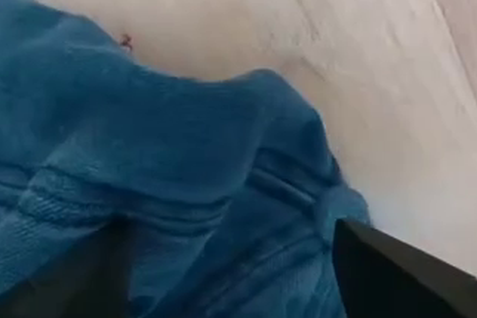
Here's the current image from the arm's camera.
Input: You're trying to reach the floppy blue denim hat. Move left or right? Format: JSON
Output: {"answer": "left"}
